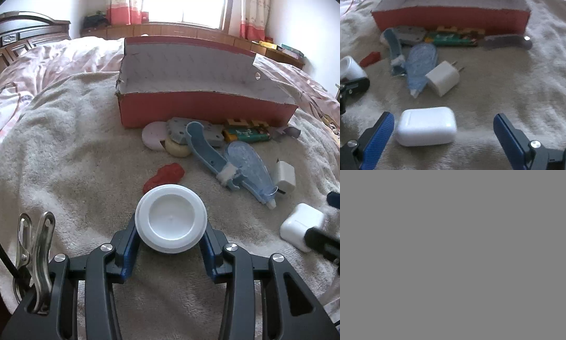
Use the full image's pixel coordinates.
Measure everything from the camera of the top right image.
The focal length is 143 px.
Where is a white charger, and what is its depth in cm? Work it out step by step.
Position in the image: (445, 78)
Opposite edges: (435, 67), (451, 88)
Size in pixels = sqrt((451 - 435)^2 + (88 - 67)^2) = 26 px
Physical size: about 2.9 cm
Distance = focal length * physical size / size in pixels = 143 * 2.9 / 26 = 15.9 cm
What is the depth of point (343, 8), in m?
0.417
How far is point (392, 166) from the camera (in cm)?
10.7
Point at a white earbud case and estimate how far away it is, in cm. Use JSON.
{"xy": [426, 126], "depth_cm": 11.4}
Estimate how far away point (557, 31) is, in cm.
20.8
